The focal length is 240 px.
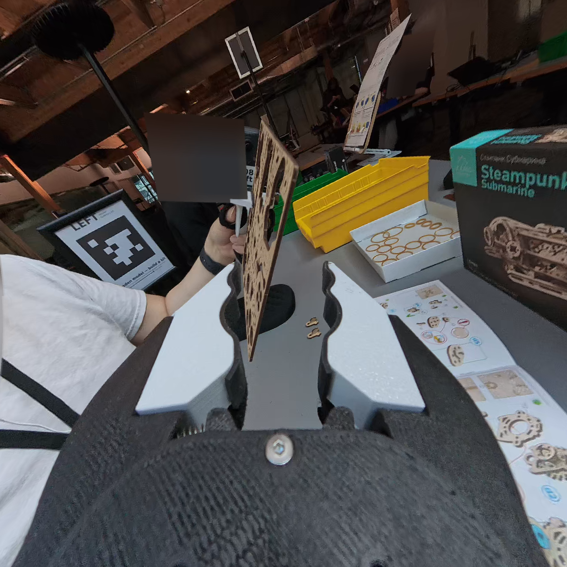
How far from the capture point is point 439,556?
0.04 meters

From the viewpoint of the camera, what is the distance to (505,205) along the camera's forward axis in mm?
229

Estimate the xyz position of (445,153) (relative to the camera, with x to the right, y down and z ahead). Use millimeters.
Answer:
(2059, -1654, 3019)

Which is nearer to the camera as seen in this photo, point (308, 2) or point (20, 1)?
point (20, 1)

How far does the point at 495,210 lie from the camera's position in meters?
0.24

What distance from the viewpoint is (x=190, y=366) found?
0.238 ft

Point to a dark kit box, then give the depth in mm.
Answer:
(515,230), 229 mm

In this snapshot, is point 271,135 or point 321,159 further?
point 321,159

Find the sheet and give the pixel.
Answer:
(267,233)

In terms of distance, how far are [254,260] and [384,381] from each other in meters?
0.17

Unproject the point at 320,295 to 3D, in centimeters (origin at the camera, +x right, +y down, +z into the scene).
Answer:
(7.0, 2.3, 44.3)

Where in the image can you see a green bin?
[305,190]

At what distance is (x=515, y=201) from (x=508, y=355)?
14.3 cm

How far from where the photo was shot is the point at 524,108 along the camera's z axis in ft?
9.64

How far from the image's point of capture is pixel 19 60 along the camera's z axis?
2866 millimetres

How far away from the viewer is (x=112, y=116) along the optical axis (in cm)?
422.9

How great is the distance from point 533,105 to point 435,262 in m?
4.28

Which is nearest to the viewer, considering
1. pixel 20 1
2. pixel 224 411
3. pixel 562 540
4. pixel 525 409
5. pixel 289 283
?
pixel 224 411

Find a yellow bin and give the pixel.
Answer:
(362, 190)

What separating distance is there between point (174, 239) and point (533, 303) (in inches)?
49.97

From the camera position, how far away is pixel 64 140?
14.108 ft
